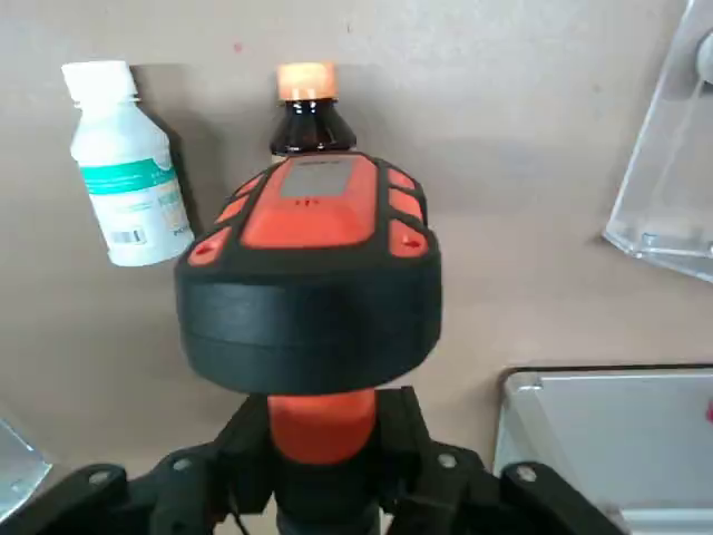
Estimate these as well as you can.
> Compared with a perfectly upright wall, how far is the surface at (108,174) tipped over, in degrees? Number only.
86
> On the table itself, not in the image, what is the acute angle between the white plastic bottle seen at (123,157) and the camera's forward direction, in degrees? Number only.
8
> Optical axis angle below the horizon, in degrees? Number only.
65
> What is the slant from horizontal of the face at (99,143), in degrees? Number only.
24
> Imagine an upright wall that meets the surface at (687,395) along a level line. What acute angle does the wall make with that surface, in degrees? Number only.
1
